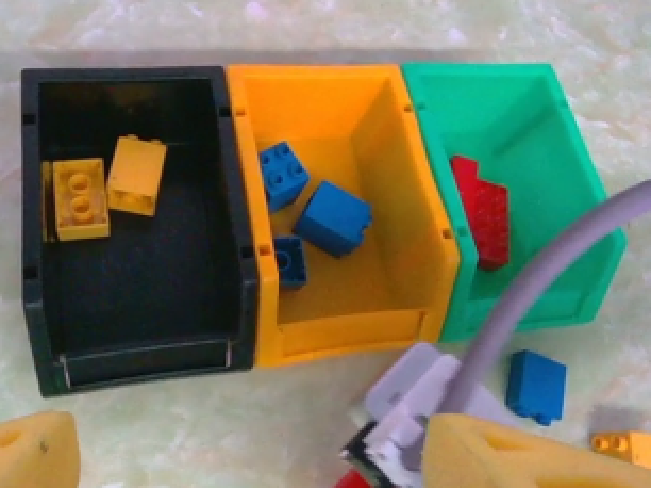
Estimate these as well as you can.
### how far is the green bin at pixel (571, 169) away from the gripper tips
Estimated at 37.6cm.

